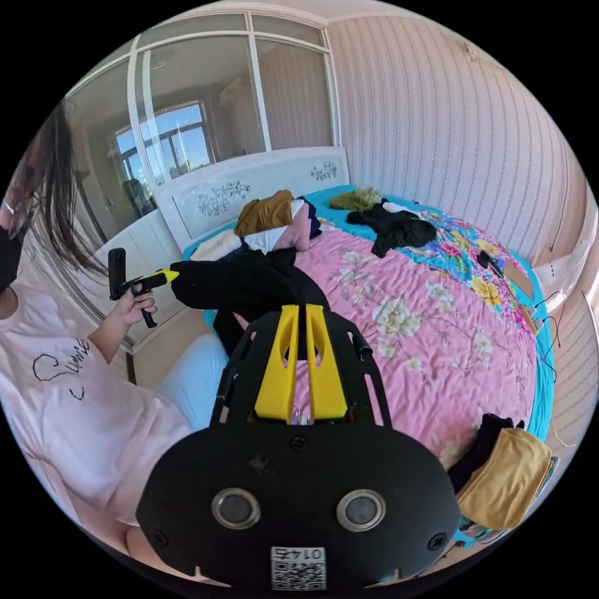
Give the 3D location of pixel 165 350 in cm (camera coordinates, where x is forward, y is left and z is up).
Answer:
(114.7, 109.5, -34.7)

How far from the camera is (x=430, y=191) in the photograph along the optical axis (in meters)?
1.012

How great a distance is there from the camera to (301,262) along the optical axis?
71.4 cm

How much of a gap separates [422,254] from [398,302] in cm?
36.7

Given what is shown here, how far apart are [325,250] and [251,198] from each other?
0.763 m

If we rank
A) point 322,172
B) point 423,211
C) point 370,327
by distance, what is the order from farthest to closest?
point 322,172 → point 423,211 → point 370,327

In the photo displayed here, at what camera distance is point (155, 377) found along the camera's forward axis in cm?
100.8

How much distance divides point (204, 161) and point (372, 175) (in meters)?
1.423

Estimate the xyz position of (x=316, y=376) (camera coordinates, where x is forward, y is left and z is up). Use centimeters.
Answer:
(7.2, -0.6, -2.9)

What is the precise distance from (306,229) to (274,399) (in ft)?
2.465

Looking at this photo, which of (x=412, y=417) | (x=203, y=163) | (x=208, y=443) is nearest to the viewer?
(x=208, y=443)

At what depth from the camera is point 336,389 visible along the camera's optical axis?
0.217 ft

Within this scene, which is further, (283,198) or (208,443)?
(283,198)

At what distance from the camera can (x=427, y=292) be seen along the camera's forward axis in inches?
20.78

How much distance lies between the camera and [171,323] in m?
1.316

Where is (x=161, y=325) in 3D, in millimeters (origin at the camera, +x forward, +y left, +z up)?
(1274, 1242, -156)

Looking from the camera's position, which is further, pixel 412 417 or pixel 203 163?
pixel 203 163

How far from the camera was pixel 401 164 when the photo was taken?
1.042m

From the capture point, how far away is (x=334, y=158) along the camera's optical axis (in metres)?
1.246

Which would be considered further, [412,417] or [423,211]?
[423,211]

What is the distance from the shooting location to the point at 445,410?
0.294m

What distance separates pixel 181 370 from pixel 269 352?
0.510 meters

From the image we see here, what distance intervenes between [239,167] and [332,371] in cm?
132.4
